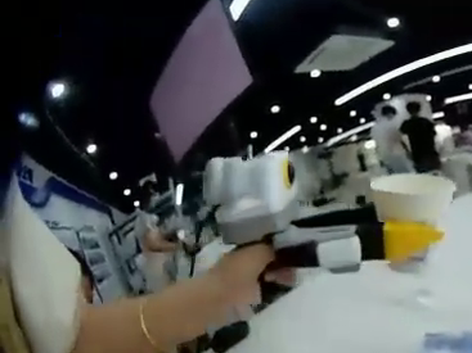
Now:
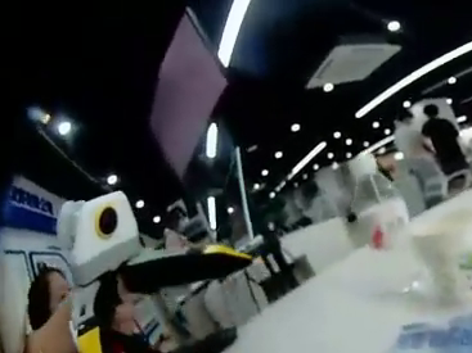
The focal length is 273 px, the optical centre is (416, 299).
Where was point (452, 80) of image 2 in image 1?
[436, 78]
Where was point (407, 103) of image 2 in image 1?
[387, 95]
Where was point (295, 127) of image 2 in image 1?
[274, 109]
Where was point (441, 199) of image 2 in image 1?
hidden
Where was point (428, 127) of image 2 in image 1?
[408, 125]
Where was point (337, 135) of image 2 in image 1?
[313, 120]
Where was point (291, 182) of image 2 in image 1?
hidden
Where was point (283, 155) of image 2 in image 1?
[258, 136]
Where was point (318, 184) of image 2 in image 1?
hidden
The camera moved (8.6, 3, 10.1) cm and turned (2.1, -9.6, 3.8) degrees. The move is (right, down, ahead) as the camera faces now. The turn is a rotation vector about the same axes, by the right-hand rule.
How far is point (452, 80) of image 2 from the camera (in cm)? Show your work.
Match in image 1: (436, 78)
Lens distortion: too large to triangulate
Depth: about 369.2 cm
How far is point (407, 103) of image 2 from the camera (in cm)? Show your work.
Match in image 1: (387, 95)
Lens distortion: too large to triangulate
Depth: about 404.3 cm
